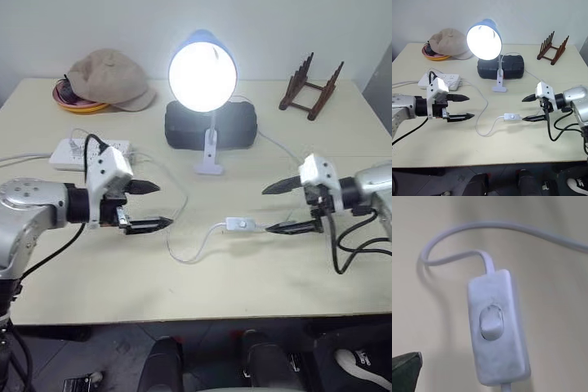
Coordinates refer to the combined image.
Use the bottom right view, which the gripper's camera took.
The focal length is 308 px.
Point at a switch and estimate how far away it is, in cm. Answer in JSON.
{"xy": [497, 329], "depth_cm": 14.7}
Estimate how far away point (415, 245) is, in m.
0.255
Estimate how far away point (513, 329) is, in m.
0.147
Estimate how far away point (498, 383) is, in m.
0.145
